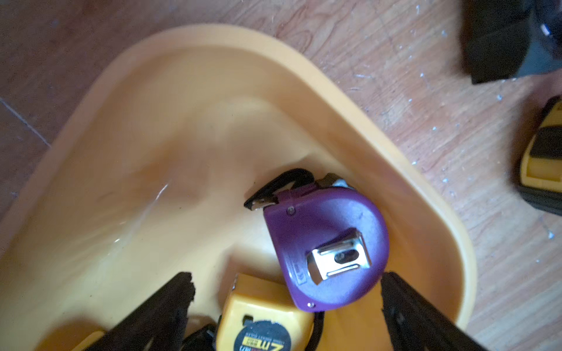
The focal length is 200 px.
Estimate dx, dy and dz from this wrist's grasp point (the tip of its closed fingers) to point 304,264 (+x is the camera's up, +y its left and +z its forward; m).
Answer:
(0.002, -0.012, 0.012)

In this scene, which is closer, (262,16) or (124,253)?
(262,16)

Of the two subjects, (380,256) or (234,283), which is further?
(234,283)

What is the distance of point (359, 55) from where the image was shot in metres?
0.124

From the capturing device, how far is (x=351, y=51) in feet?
0.404

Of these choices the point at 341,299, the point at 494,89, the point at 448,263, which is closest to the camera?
the point at 448,263

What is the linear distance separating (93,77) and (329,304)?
0.187 metres

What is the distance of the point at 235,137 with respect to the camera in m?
0.127

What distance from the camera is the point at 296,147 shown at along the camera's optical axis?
0.131 meters

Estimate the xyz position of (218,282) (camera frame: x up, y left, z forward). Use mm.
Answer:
(-76, 47, 144)

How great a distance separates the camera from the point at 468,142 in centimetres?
13.8

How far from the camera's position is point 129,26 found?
0.374 feet

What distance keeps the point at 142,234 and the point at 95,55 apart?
0.107m

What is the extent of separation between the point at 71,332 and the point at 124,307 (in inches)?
1.43

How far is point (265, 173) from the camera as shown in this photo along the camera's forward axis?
0.435 feet

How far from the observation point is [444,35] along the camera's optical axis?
0.408 ft

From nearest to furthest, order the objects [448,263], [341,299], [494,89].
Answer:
[448,263]
[341,299]
[494,89]

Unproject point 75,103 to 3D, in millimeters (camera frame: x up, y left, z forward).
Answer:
(38, 126, 119)

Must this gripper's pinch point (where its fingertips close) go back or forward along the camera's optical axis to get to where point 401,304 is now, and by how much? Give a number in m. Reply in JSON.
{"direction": "back", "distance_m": 0.020}

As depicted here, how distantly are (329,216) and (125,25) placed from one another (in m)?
0.155

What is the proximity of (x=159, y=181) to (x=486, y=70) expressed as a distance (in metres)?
0.215

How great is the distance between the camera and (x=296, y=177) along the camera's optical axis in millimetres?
132

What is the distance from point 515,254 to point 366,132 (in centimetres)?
19.3

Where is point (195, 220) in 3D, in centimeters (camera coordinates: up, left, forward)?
(-3.2, 6.0, 13.5)

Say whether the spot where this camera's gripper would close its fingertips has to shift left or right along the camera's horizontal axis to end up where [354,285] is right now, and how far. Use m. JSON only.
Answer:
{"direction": "right", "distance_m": 0.040}

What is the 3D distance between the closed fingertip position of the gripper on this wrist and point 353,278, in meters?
0.042

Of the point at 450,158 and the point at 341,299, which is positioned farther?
the point at 450,158
